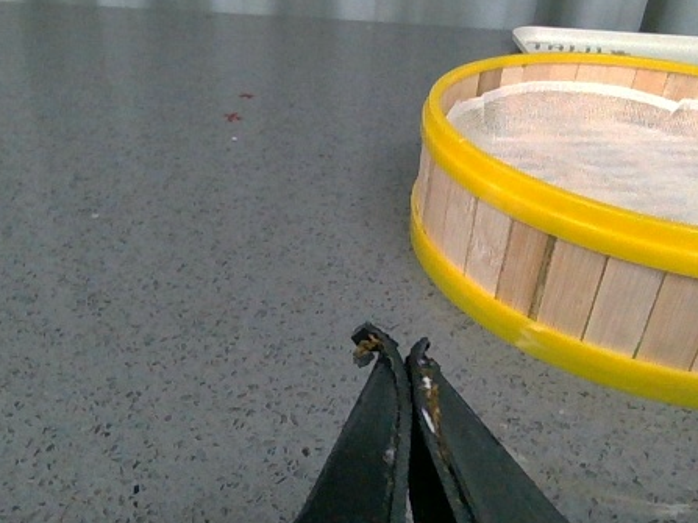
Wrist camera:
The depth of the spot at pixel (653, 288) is twenty centimetres.
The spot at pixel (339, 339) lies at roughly twenty-four centimetres from the camera.
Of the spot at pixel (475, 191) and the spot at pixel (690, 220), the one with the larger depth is the spot at pixel (690, 220).
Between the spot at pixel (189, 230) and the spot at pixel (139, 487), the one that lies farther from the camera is the spot at pixel (189, 230).
